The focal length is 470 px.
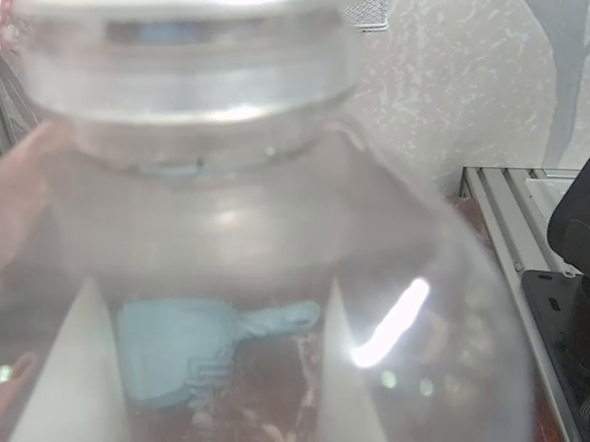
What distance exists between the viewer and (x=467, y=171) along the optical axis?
67.7 centimetres

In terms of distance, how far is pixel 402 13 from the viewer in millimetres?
589

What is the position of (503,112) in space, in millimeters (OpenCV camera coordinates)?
(257, -131, 644)

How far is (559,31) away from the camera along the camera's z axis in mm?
590

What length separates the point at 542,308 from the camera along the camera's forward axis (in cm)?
45.4

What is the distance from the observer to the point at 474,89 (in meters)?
0.630

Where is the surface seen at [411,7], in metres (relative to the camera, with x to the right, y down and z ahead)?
(0.135, -0.243, 0.585)

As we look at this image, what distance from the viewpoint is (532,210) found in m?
0.596

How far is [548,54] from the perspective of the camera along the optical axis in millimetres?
604

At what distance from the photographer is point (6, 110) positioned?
0.715 metres

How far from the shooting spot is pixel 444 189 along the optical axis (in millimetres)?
706

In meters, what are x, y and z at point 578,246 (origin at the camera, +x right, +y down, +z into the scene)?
(0.180, 0.014, 0.344)
